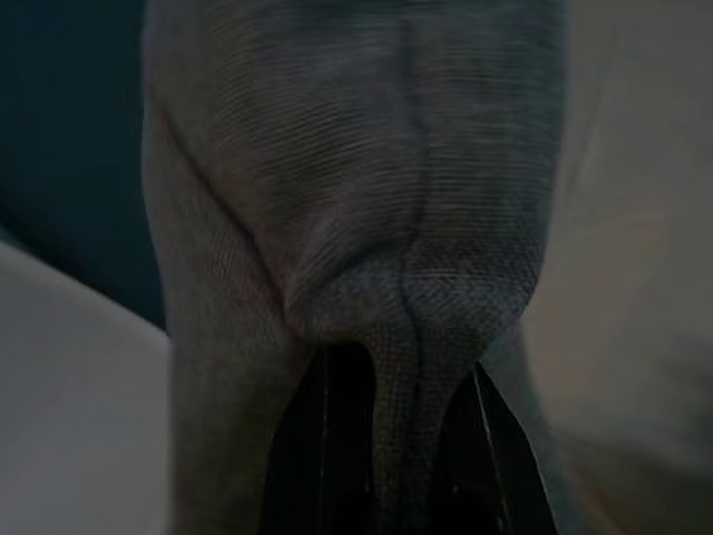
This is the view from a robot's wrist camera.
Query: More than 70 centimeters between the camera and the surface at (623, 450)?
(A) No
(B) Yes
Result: A
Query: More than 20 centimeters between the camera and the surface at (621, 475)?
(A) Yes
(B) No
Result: A
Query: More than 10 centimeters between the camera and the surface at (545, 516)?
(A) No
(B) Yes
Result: A
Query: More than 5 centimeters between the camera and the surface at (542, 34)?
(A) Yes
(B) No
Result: A
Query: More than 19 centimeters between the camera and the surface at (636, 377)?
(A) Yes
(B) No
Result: A
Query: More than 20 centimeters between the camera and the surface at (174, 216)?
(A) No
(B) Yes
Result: A
